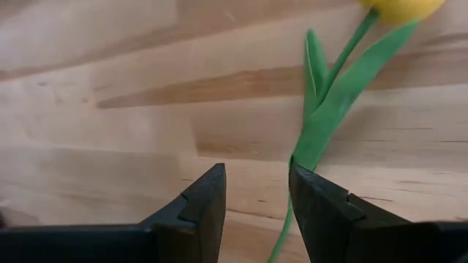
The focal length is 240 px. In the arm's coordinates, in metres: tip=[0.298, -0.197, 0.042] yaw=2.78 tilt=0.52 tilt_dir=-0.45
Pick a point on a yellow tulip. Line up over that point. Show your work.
Yellow tulip: pixel (398, 11)
Going straight down, the gripper lands at: (296, 138)
Gap right in the picture ≈ 0.043 m
Gap up in the picture ≈ 0.071 m
Picture right, in the arm's axes = (cos(yaw), sin(yaw)) = (cos(2.78), sin(2.78)) = (-0.935, 0.354)
Picture up, in the arm's axes = (-sin(yaw), cos(yaw)) = (-0.354, -0.935)
Move = gap right · picture right + gap up · picture up = 0.043 · (-0.935, 0.354) + 0.071 · (-0.354, -0.935) = (-0.065, -0.051) m
New position = tip + move = (0.298, -0.197) + (-0.065, -0.051) = (0.233, -0.248) m
Length of the move = √((-0.065)² + (-0.051)²) = 0.083 m
Lined up before the move (within 0.02 m)? 0.083 ≥ 0.02, so no
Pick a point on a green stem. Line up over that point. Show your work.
Green stem: pixel (369, 20)
Going straight down, the gripper lands at: (296, 138)
Gap right in the picture ≈ 0.031 m
Gap up in the picture ≈ 0.067 m
Picture right, in the arm's axes = (cos(yaw), sin(yaw)) = (cos(2.78), sin(2.78)) = (-0.935, 0.354)
Picture up, in the arm's axes = (-sin(yaw), cos(yaw)) = (-0.354, -0.935)
Move = gap right · picture right + gap up · picture up = 0.031 · (-0.935, 0.354) + 0.067 · (-0.354, -0.935) = (-0.053, -0.052) m
New position = tip + move = (0.298, -0.197) + (-0.053, -0.052) = (0.245, -0.249) m
Length of the move = √((-0.053)² + (-0.052)²) = 0.074 m
Lined up before the move (within 0.02 m)? 0.074 ≥ 0.02, so no
